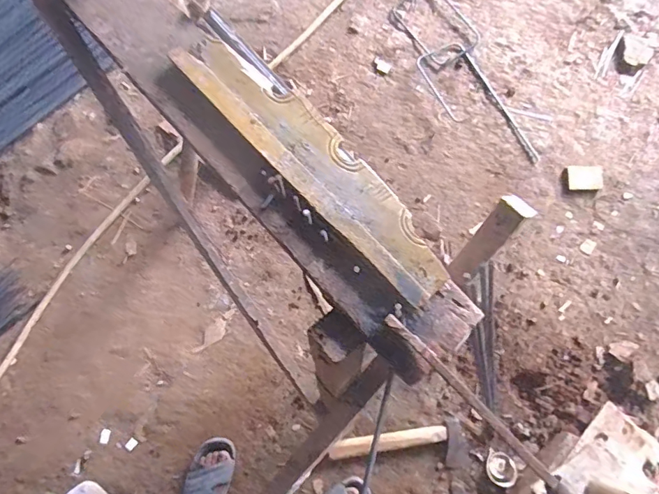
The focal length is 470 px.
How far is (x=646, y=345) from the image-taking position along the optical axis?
1.30 m

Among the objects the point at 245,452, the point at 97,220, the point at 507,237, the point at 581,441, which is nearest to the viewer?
the point at 507,237

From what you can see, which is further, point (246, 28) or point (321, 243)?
point (246, 28)

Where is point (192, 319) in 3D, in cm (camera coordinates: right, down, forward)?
(-40.1, 21.3, 136.2)

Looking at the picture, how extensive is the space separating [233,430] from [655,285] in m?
1.27

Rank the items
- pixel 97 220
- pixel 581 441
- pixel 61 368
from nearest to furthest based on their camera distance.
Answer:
pixel 581 441, pixel 61 368, pixel 97 220

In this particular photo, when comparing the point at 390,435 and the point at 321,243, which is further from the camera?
the point at 390,435

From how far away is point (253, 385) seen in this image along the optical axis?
1297 millimetres

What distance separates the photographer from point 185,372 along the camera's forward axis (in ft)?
4.33

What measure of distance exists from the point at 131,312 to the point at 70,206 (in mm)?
428

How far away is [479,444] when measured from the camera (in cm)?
122.9

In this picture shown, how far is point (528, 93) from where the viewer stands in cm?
141.8

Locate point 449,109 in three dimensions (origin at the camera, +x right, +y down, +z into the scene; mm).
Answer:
(364, -420, 1417)

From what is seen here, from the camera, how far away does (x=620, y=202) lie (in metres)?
1.36

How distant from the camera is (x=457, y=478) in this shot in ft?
4.02

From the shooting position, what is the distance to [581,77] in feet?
4.73

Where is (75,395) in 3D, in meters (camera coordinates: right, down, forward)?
(-0.749, 0.439, 1.370)

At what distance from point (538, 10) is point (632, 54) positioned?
326 mm

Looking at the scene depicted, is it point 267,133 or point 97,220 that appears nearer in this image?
point 267,133

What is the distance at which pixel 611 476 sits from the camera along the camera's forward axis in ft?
3.56

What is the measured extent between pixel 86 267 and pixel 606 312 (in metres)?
1.53

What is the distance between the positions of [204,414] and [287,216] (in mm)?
949

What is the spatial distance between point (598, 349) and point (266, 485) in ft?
3.16
